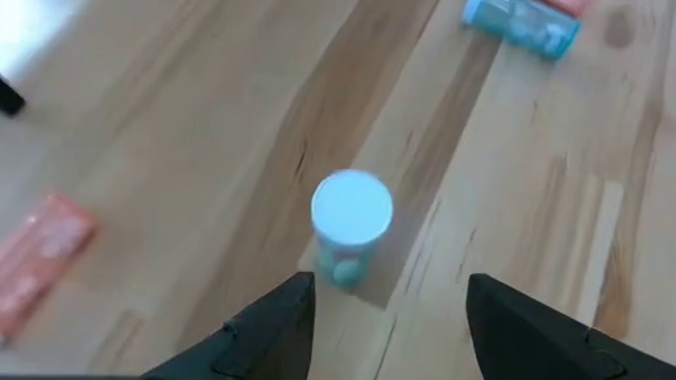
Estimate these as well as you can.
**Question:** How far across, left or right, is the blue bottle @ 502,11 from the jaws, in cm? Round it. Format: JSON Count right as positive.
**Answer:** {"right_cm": 7}

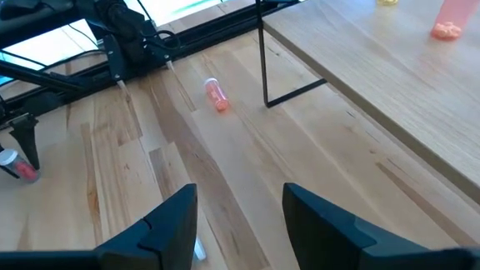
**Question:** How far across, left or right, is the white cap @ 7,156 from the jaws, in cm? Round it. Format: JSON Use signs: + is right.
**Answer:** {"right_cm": -32}

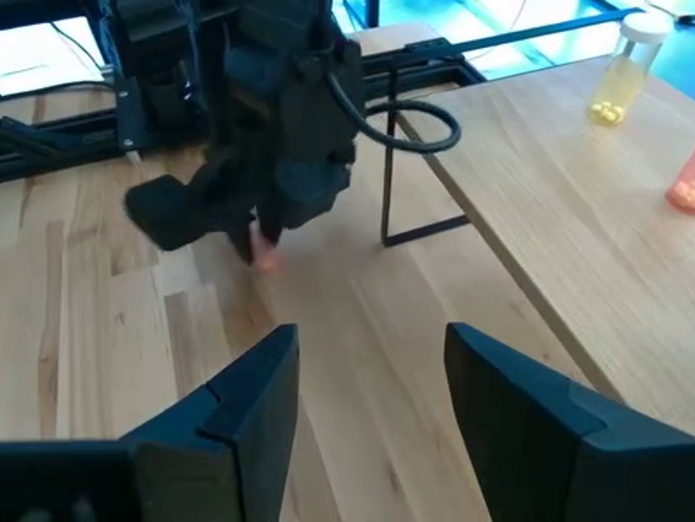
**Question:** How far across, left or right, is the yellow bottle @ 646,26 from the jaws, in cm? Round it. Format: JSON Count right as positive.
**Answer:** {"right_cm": 17}

